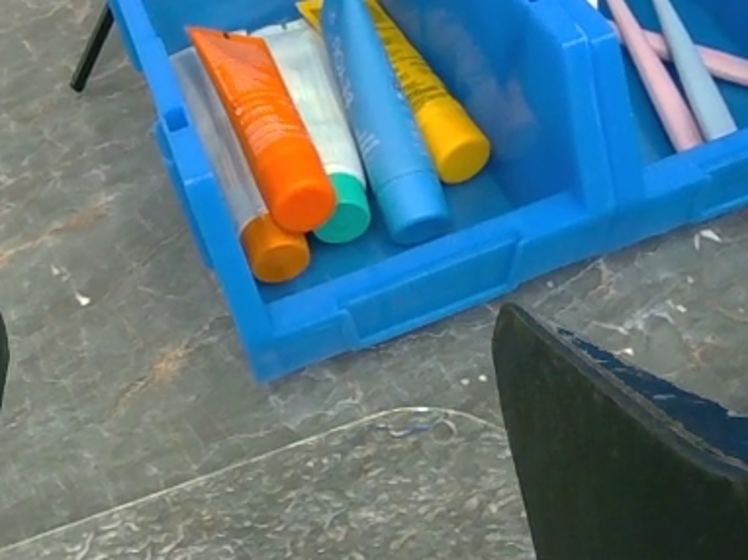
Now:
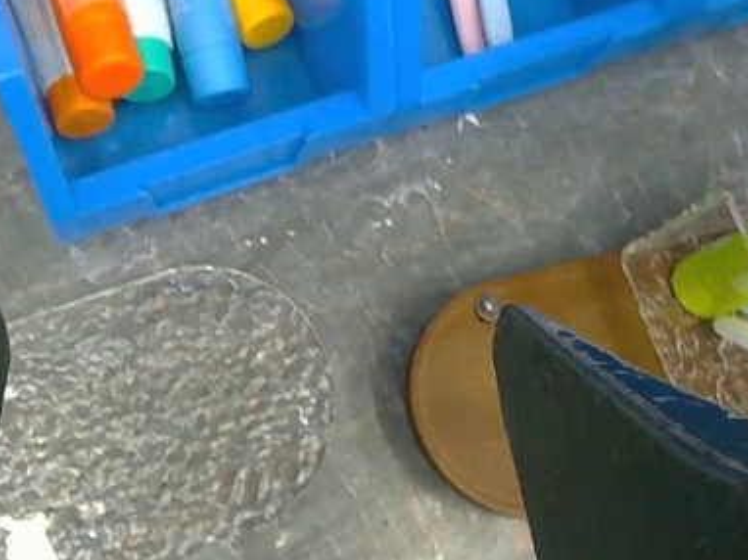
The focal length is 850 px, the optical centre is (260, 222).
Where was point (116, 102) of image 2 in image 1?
[310, 239]
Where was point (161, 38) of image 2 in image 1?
[353, 175]
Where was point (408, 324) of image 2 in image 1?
hidden
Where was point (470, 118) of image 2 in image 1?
[708, 233]
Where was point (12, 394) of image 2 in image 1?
[208, 556]
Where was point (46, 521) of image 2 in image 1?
out of view
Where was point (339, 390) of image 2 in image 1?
hidden
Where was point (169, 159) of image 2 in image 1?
[368, 276]
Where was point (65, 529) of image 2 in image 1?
out of view
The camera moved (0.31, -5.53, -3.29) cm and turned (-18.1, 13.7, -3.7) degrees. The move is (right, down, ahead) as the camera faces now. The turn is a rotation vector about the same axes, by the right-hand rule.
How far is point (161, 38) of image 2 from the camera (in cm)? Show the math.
Match in image 1: (353, 175)
Lens distortion: small
With the camera's turn undone = (353, 175) rotated by (18.1, -13.7, 3.7) degrees = (159, -110)
Parallax in y = -110 − 38 = -148 px
Pixels from centre = -110 − 222 = -332 px
Depth = (focal length × move down − pixels from centre × move ahead) ÷ parallax = (850 × (-5.53) − (-332) × (-3.29)) ÷ (-148) = (-4700.5 − 1092.28) ÷ (-148) = -5792.78 ÷ (-148) = 39.1 cm
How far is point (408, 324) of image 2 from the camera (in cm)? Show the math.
Match in image 1: hidden, so can't triangulate
Depth by eye ≈ 39.0 cm
